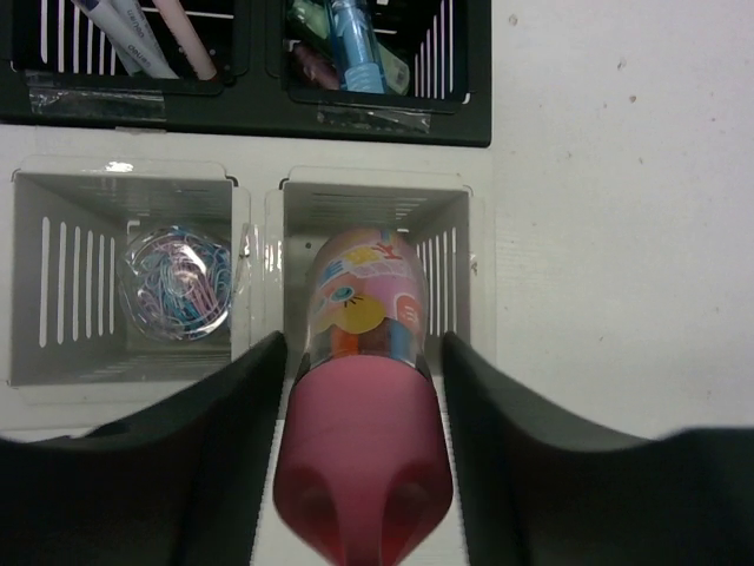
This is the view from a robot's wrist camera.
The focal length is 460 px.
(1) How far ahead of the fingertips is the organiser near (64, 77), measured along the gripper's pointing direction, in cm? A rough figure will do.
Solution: 8
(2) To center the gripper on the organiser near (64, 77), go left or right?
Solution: left
